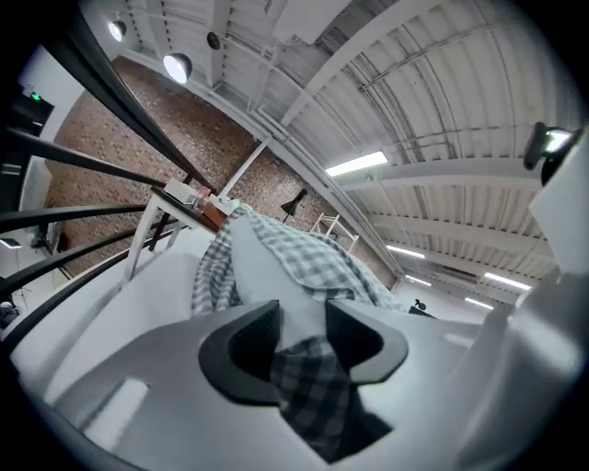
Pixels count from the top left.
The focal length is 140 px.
Operator: Distance of the spot at (373, 165) from the lens in cm? Return JSON.
Robot: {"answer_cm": 168}
Operator: Give me the range from the camera to the spot at (249, 121). (in cm) Return JSON.
Robot: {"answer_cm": 235}
Operator: Please report the distance between the lens and the spot at (373, 132). (in cm) Return JSON.
Robot: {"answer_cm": 175}
Operator: If I'm looking through this camera, how far away is the spot at (322, 162) in cm? Return JSON.
Robot: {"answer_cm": 312}
Operator: Depth reading at the spot at (275, 129) in cm? Return JSON.
Robot: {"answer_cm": 237}
Operator: the depth at the spot at (387, 238) in cm? Return JSON.
Robot: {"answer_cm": 459}
Operator: Are the camera and the spot at (282, 141) separated by more than 100cm? Return JSON.
Robot: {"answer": true}
